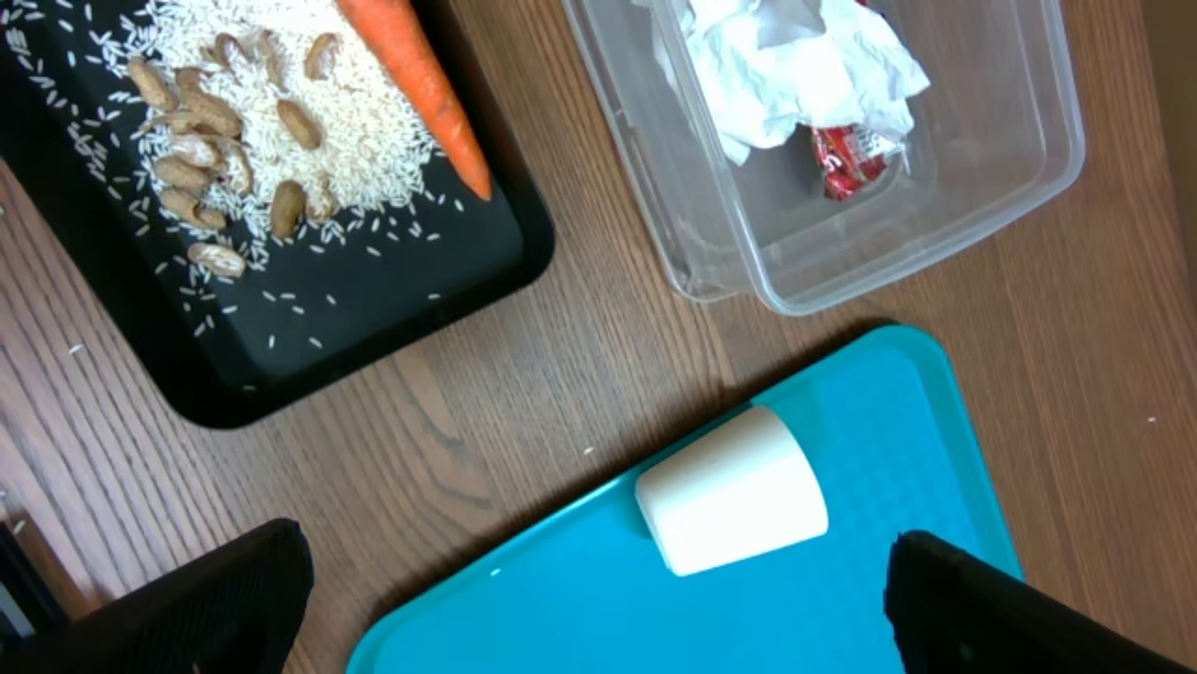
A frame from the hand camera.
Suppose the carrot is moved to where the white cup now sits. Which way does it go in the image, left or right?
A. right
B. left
A.
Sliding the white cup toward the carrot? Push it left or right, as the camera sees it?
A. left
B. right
A.
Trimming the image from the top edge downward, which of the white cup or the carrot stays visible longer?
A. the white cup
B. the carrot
A.
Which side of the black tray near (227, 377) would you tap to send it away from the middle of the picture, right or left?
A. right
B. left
A.
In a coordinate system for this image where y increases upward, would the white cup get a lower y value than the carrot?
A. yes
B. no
A.
